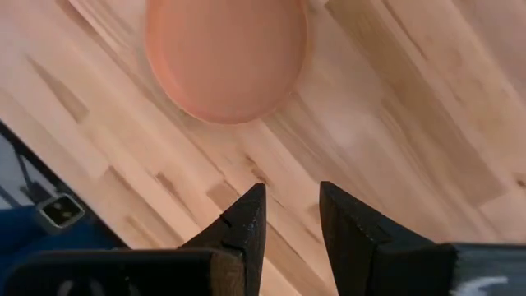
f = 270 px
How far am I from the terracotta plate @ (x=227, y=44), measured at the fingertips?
Approx. 0.249 meters.
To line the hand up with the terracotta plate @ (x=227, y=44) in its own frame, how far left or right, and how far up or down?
Left 0.058 meters, up 0.060 meters.
